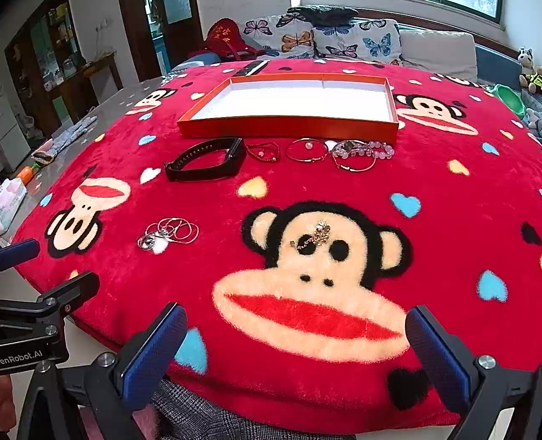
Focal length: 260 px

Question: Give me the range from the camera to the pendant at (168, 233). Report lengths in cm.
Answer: 23.0

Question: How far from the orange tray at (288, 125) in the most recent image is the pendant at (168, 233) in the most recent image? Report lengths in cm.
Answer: 18.4

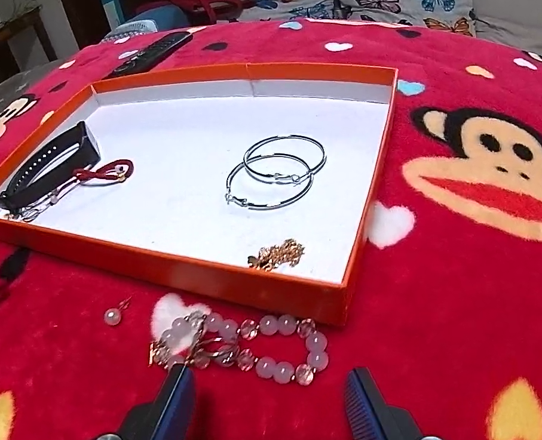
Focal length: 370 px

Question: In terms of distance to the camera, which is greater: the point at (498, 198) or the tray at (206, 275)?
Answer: point at (498, 198)

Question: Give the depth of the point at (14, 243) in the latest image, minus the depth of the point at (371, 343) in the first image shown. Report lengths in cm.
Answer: 6.8

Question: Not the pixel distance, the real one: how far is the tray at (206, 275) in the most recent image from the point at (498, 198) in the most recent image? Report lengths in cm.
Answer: 16.5

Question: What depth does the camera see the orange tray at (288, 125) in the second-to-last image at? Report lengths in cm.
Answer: 29.8

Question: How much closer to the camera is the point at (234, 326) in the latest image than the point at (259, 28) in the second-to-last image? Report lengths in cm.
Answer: 131.1

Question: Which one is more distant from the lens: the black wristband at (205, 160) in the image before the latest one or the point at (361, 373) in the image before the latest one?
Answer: black wristband at (205, 160) in the image before the latest one

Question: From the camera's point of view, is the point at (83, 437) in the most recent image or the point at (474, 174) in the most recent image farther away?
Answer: point at (474, 174) in the most recent image

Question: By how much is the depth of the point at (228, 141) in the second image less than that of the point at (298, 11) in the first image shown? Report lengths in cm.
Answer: 112.0

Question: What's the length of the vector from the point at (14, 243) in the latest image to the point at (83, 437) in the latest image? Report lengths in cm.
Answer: 15.6

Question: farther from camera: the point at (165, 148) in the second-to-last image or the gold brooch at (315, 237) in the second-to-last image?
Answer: point at (165, 148) in the second-to-last image

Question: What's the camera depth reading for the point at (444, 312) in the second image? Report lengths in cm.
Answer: 13.9

